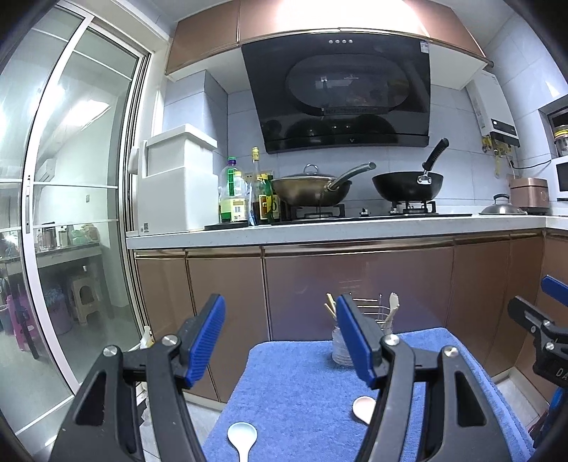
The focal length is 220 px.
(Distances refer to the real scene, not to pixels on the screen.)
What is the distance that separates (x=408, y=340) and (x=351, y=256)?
0.301 m

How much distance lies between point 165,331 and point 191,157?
64.9cm

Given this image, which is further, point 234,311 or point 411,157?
point 411,157

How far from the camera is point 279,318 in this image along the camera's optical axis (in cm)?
60.2

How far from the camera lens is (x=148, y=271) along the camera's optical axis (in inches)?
26.99

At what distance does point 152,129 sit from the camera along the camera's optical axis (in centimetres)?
83.0

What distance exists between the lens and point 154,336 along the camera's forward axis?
2.377 feet

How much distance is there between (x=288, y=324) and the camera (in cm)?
59.9

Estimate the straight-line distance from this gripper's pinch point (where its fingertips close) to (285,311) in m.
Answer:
0.496

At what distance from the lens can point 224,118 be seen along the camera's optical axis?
108.7cm

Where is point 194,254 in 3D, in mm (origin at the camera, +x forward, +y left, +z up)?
(634, 269, -46)

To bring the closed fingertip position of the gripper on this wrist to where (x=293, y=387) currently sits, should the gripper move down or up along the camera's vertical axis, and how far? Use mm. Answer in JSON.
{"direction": "down", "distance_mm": 288}

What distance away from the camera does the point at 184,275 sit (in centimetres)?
65.1

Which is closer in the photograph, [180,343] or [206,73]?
[180,343]

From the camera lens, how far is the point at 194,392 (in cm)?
72.8

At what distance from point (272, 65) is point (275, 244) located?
0.776 meters

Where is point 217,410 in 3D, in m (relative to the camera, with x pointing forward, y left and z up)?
(0.726, 0.288, -0.768)

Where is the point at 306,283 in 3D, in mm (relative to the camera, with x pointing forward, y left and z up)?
(574, -67, -119)

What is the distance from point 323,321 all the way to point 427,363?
0.549 meters

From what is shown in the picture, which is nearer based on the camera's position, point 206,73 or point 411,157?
point 206,73

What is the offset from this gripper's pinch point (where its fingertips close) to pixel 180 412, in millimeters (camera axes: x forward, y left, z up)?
(-88, 29, -15)

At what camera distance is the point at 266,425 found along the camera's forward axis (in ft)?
0.951

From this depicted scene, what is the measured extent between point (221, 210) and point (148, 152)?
37.0cm

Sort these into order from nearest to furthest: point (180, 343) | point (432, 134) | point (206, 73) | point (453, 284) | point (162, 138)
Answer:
1. point (180, 343)
2. point (453, 284)
3. point (162, 138)
4. point (206, 73)
5. point (432, 134)

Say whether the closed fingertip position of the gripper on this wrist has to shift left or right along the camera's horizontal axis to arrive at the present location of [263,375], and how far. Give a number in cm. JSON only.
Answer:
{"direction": "left", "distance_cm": 4.2}

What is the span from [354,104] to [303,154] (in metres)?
0.416

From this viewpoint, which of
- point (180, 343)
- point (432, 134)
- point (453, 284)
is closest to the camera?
point (180, 343)
